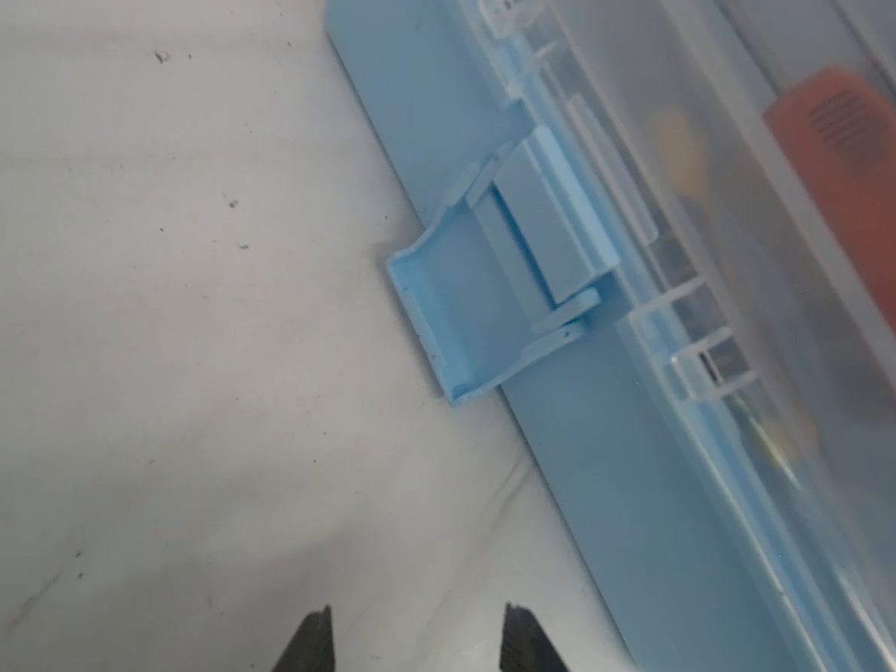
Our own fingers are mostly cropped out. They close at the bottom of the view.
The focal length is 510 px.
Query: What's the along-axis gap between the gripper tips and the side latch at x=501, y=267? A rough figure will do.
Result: Roughly 7 centimeters.
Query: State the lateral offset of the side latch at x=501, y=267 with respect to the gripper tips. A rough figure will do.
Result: Right 2 centimeters.
